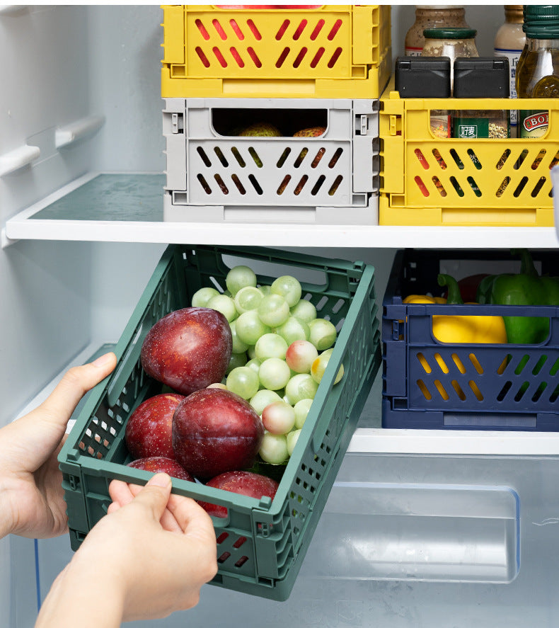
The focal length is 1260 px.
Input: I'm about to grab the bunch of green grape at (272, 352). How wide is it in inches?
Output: ~4.1 inches
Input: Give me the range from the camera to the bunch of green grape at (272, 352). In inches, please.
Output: ~38.1 inches
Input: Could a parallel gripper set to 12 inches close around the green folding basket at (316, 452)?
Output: yep
